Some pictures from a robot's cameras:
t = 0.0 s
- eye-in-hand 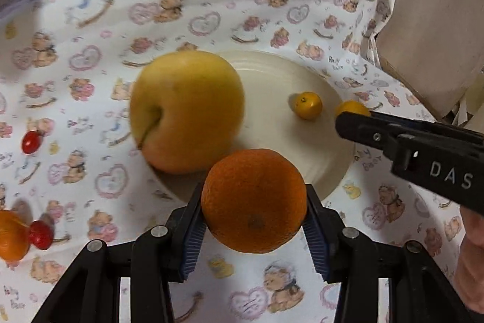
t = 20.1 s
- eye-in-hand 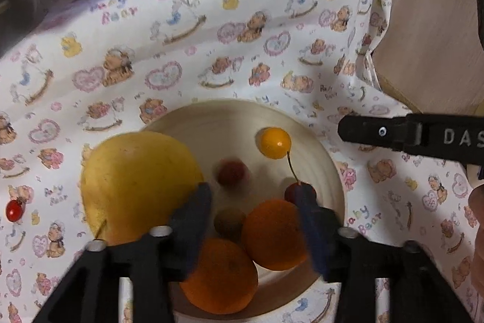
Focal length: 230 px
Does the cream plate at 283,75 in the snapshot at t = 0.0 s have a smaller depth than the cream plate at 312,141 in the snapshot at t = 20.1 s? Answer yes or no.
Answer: No.
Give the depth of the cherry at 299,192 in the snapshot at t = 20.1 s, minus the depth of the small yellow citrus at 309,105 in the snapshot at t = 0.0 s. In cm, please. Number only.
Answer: -10.7
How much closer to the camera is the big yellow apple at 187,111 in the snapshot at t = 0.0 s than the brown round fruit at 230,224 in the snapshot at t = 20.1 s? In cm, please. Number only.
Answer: 3.8
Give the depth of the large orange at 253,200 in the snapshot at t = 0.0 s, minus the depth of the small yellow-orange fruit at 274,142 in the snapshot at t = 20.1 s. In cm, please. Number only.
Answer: -10.4
